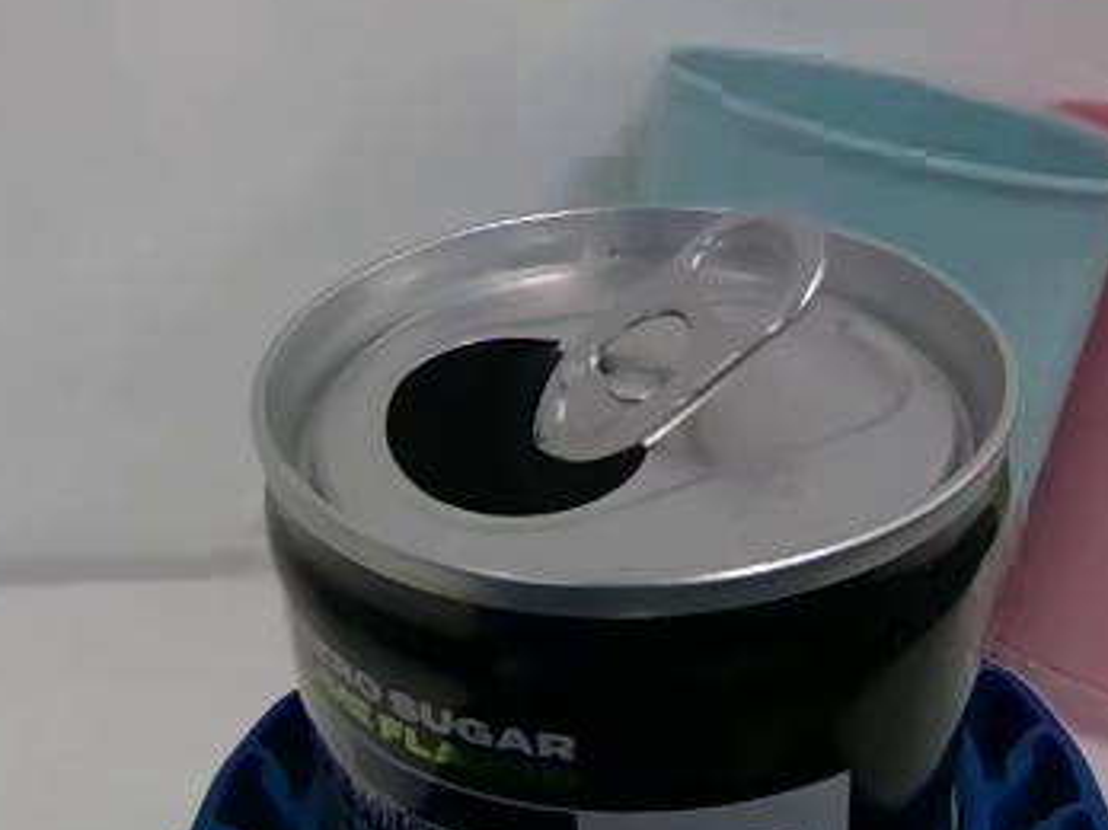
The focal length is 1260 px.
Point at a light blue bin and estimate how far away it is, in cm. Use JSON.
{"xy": [1036, 218], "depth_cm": 35.3}
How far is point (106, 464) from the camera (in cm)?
45.2
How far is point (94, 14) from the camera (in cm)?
40.0
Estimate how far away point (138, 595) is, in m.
0.46
